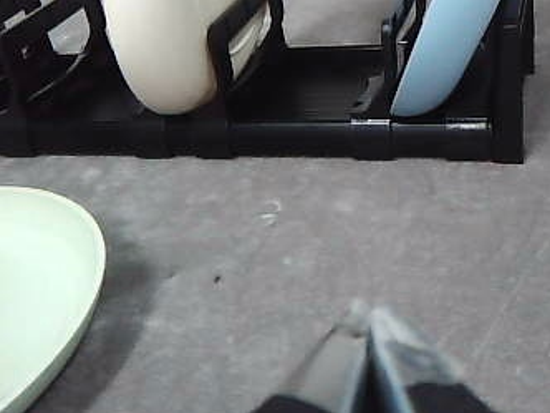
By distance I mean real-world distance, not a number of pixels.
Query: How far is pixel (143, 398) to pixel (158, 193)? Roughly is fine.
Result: ~6 in
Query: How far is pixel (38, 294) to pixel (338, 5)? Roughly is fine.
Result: ~15 in
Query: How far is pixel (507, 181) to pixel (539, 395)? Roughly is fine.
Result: ~5 in
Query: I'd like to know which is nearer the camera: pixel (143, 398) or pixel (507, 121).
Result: pixel (143, 398)
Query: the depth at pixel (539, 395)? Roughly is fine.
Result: ~10 in
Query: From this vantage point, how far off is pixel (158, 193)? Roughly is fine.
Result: ~17 in
